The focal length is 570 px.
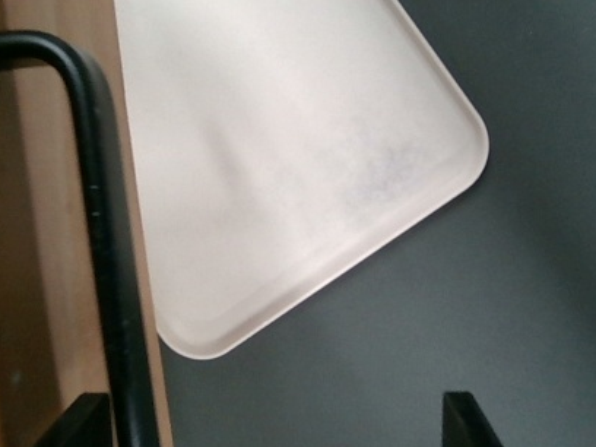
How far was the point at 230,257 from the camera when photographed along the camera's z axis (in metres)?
0.402

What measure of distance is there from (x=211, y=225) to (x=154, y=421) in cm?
26.4

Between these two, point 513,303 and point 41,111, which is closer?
point 41,111

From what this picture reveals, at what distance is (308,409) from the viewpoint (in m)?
0.409

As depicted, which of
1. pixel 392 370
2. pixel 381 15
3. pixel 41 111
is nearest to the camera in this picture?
pixel 41 111

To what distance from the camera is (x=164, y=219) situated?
40.4 centimetres

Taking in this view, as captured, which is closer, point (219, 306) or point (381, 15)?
point (381, 15)

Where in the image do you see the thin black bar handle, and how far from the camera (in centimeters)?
(111, 282), 13.7 centimeters

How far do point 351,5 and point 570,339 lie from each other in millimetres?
270

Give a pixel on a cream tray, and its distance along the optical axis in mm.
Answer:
(270,123), 388 mm

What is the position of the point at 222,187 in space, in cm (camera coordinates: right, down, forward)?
(-5.3, -2.5, 39.7)

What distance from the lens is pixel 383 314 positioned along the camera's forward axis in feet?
1.292

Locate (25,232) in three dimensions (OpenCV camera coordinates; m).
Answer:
(-0.075, 0.003, 0.156)

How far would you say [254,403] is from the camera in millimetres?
413

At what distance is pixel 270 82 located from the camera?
385 millimetres

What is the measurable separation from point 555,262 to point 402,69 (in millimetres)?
165

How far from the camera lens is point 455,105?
0.370 meters

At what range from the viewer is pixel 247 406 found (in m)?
0.414

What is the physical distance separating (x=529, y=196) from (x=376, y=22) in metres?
0.155
